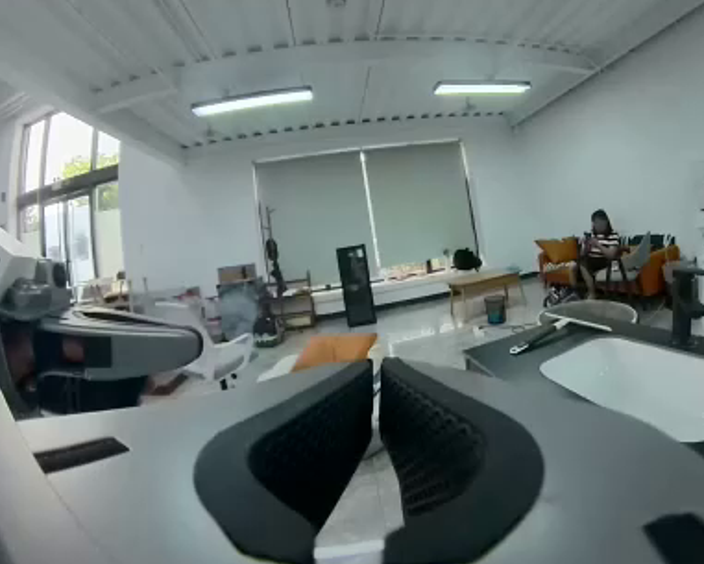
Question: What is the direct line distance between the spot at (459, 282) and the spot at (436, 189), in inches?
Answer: Straight line: 67.7 in.

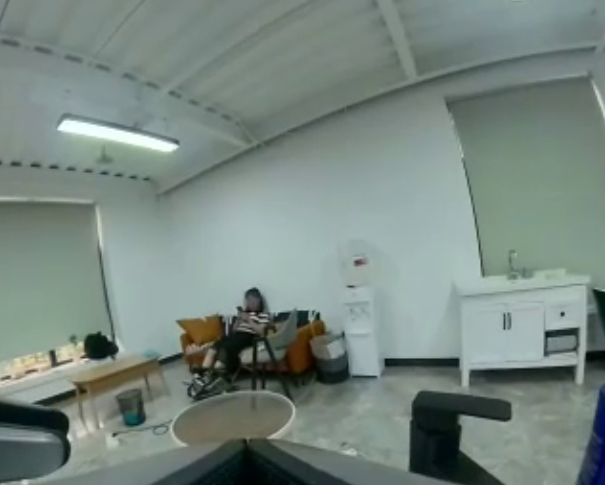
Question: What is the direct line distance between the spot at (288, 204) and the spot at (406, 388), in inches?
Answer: Straight line: 87.1 in.

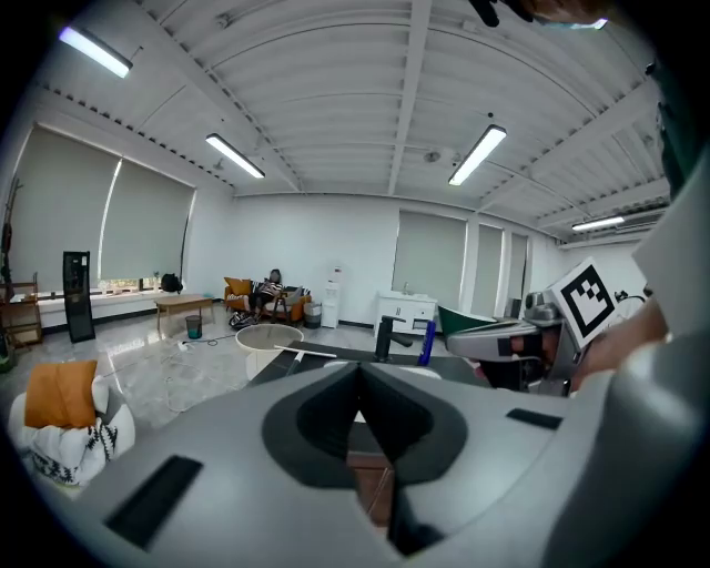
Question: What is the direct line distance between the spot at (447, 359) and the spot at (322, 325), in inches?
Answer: Straight line: 102.7 in.

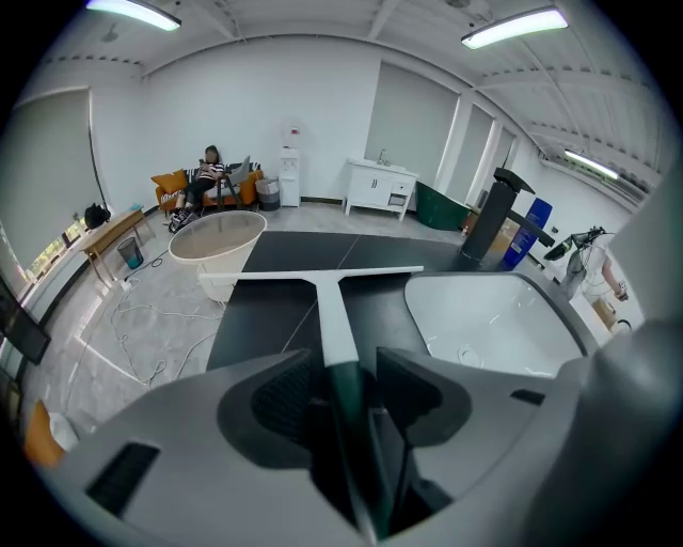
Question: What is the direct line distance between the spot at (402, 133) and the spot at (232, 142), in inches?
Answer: Straight line: 106.0 in.

